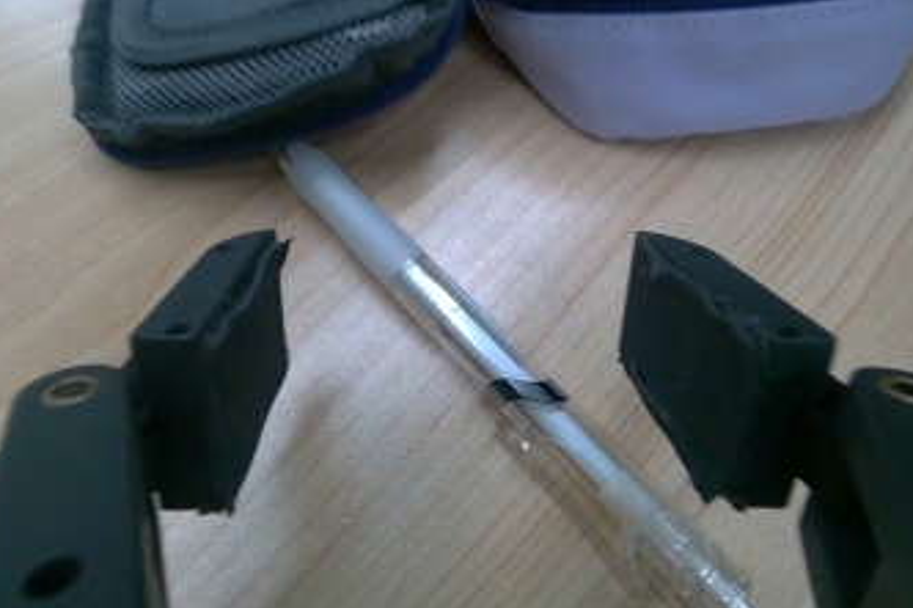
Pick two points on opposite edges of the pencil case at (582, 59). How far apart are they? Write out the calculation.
Actual span ≈ 21.0 cm
Edges: (72, 59), (908, 59)
Span in pixels = 908 - 72 = 836 px
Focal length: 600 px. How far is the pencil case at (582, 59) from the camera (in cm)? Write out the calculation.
Depth = focal length · actual span / span in pixels = 600 · 21.0 / 836 = 15.1 cm
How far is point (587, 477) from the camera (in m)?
0.114
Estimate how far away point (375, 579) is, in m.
0.111
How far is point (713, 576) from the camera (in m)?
0.106
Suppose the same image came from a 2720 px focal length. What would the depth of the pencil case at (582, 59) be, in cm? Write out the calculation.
Depth = focal length · actual span / span in pixels = 2720 · 21.0 / 836 = 68.3 cm
